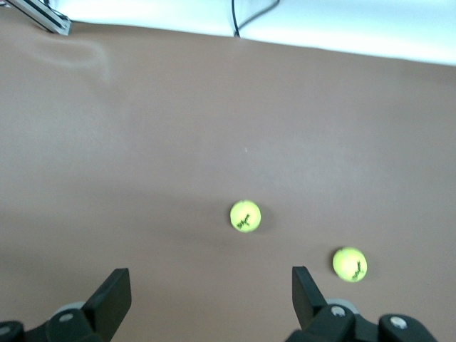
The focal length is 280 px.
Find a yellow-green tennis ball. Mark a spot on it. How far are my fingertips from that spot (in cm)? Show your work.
Where the fingertips would meet: pixel (211, 272), depth ≈ 16.4 cm
Yellow-green tennis ball: pixel (349, 260), depth ≈ 57.8 cm
Ahead = object depth − fingertip depth = 57.8 − 16.4 = 41.4 cm
Right of the fingertips ≈ 26.3 cm
Down from the fingertips ≈ 12.7 cm
Straight-line distance = √(ahead² + right² + down²) = √(41.4² + 26.3² + 12.7²) = 50.7 cm
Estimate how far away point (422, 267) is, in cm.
60.8
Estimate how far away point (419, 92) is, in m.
0.622
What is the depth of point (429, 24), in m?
0.602
